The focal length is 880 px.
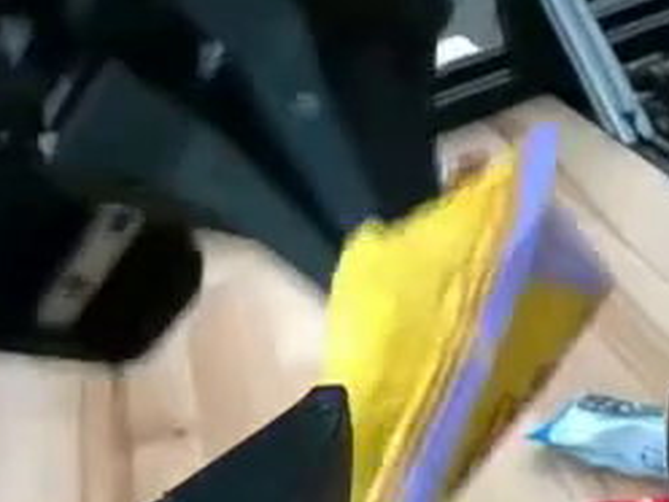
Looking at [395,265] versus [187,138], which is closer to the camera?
[395,265]

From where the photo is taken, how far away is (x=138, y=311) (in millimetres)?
230

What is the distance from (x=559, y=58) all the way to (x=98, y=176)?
0.462 meters

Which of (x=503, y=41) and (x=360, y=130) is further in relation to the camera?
(x=503, y=41)

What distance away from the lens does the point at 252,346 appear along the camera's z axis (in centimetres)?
45.0

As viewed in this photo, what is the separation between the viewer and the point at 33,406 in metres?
0.467

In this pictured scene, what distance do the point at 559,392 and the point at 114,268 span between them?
0.197 meters

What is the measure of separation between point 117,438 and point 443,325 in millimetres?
331

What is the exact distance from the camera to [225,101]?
17.5 cm

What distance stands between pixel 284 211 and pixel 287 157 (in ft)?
0.045

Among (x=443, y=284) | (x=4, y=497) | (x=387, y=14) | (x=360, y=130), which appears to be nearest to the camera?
(x=443, y=284)

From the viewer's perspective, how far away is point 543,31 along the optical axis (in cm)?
57.6

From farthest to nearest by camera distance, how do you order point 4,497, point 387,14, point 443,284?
point 4,497, point 387,14, point 443,284

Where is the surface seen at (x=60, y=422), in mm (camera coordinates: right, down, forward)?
(-134, 85, 447)

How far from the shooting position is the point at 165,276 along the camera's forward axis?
22.8 centimetres

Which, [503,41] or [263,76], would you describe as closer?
[263,76]

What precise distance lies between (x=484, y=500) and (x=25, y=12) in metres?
0.224

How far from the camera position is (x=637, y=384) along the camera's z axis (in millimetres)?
338

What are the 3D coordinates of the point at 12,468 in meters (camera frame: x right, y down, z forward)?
(-0.150, 0.102, 0.427)

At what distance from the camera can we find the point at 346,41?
16.6 centimetres

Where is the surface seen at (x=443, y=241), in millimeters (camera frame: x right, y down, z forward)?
(16, -1, 124)

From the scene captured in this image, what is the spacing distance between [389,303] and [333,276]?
21 mm

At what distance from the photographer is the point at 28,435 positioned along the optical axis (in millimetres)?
444
